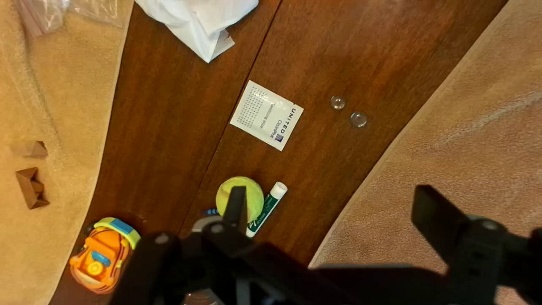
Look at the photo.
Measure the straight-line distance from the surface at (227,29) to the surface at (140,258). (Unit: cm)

34.8 cm

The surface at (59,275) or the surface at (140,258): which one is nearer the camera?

The surface at (140,258)

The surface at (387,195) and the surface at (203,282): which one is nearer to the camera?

The surface at (203,282)

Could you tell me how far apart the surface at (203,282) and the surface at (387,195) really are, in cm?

33.9 cm

